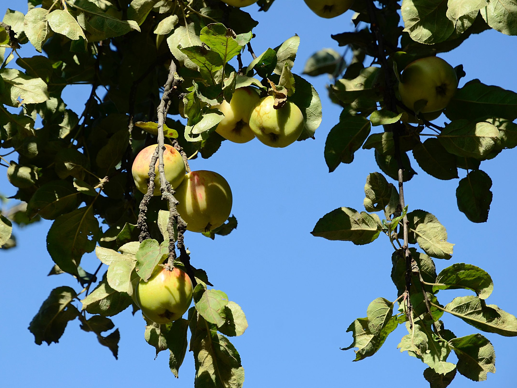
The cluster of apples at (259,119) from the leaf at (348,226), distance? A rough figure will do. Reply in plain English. The distance of the cluster of apples at (259,119) from the leaf at (348,226) is about 200 mm.
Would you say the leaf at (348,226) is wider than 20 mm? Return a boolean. True
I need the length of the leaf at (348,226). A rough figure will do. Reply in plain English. The longest side of the leaf at (348,226) is approximately 79 mm.
